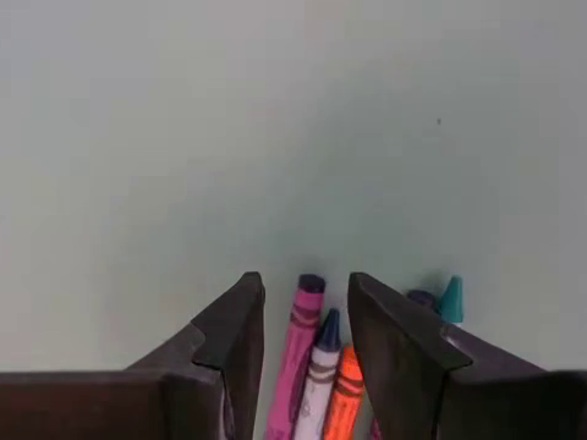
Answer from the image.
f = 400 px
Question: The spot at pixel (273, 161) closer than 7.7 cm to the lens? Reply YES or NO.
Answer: NO

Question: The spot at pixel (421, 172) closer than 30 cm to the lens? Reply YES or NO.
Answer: YES

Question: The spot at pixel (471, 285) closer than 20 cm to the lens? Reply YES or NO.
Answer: YES

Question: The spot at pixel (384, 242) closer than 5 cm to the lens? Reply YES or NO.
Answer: NO

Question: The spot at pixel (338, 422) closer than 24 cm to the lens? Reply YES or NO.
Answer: YES

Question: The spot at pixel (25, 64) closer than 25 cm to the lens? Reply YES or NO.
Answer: YES

